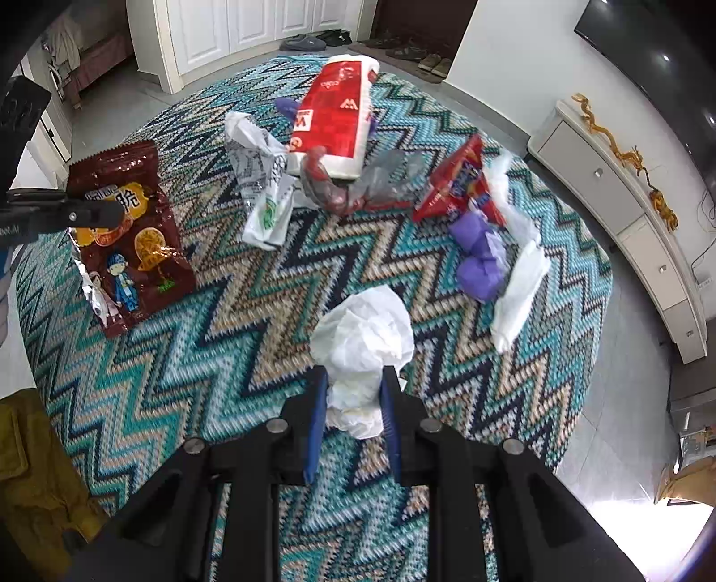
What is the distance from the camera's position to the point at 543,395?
0.18 metres

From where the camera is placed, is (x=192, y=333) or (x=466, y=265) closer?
(x=192, y=333)

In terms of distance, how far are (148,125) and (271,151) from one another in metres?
0.25

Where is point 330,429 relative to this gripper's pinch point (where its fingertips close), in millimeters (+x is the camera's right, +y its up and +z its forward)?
(-15, -40, 23)

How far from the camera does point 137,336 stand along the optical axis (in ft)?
0.49

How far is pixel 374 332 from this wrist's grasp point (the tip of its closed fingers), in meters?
0.03

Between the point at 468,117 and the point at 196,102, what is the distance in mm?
1418

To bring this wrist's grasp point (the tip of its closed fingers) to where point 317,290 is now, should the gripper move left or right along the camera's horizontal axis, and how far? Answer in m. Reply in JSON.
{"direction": "left", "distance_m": 0.025}

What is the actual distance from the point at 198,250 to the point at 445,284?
0.19 metres

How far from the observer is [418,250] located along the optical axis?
0.20 m

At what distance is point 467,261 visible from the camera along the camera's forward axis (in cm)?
19.0

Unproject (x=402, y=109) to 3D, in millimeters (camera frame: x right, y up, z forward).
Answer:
(60, 237, 276)

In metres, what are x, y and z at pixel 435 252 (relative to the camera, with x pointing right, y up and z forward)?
(0.063, 0.038, 0.205)

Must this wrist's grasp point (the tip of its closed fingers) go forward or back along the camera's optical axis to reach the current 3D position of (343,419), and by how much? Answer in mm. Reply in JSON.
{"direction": "back", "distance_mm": 21}

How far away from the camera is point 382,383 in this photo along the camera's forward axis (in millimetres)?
104

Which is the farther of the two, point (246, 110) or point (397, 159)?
point (246, 110)

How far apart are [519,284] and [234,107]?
348 mm

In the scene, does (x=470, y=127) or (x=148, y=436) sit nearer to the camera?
(x=148, y=436)

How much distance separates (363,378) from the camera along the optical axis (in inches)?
4.17

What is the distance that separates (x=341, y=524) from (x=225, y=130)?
0.901 ft

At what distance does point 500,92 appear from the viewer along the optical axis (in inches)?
38.89

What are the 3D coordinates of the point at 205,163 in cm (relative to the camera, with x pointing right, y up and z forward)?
(-13.9, 12.9, 20.7)

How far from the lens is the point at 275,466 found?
6.4cm

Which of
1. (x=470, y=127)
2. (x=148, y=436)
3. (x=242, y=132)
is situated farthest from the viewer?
(x=470, y=127)

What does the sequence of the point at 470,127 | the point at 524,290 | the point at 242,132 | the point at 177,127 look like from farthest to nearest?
the point at 470,127
the point at 177,127
the point at 524,290
the point at 242,132

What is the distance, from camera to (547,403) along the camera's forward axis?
17.4 centimetres

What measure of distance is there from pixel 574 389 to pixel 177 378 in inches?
12.47
